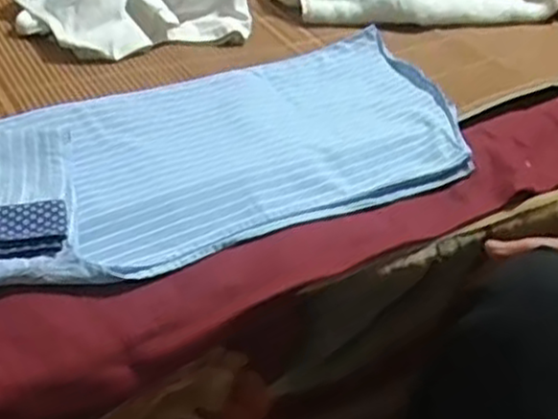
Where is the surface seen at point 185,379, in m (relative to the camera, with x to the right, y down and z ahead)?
(-0.073, 0.132, 0.570)

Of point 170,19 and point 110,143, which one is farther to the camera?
point 170,19

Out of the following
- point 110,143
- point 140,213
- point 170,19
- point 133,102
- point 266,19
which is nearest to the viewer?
point 140,213

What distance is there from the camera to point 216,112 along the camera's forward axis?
2.350ft

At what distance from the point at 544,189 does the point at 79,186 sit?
16.38 inches

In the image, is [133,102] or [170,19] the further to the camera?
[170,19]

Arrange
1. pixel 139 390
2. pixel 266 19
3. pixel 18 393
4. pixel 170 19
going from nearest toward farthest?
pixel 18 393 → pixel 139 390 → pixel 170 19 → pixel 266 19

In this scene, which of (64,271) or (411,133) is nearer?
(64,271)

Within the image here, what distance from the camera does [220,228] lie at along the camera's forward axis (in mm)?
589

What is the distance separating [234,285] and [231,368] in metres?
0.08

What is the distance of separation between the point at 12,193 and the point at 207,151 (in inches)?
6.77

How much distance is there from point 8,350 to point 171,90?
0.34 metres

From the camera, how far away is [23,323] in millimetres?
496

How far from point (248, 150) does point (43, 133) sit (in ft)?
0.57

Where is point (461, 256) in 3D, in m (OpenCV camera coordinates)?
(0.160, 0.042, 0.660)

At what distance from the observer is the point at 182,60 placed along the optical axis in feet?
2.70

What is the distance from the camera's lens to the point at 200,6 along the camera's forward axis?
0.88m

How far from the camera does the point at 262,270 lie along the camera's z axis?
22.37 inches

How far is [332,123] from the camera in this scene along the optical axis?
0.73 m

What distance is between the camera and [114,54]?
79.3cm

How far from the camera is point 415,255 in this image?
0.63 metres

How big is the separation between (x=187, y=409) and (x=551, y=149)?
0.43 meters

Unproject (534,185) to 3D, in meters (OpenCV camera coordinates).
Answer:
(0.234, -0.021, 0.699)
